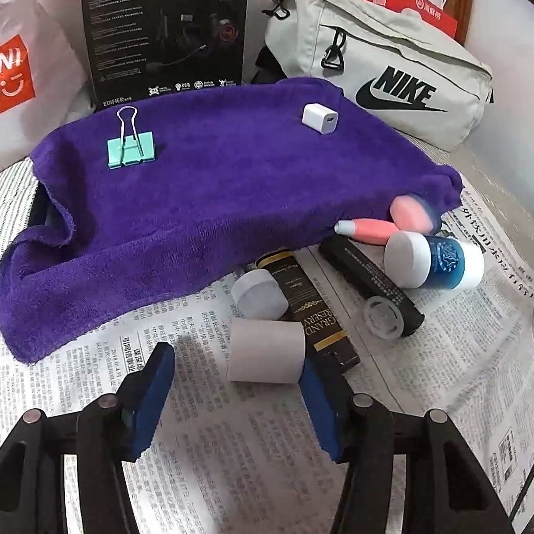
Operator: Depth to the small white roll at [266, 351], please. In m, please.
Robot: About 0.105m.
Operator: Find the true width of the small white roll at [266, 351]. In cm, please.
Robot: About 3.1cm.
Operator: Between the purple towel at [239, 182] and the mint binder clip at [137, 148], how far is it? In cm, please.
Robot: About 9.7cm.
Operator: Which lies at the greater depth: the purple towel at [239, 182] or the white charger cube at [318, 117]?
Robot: The white charger cube.
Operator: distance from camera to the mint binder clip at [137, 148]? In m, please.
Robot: About 0.203m.
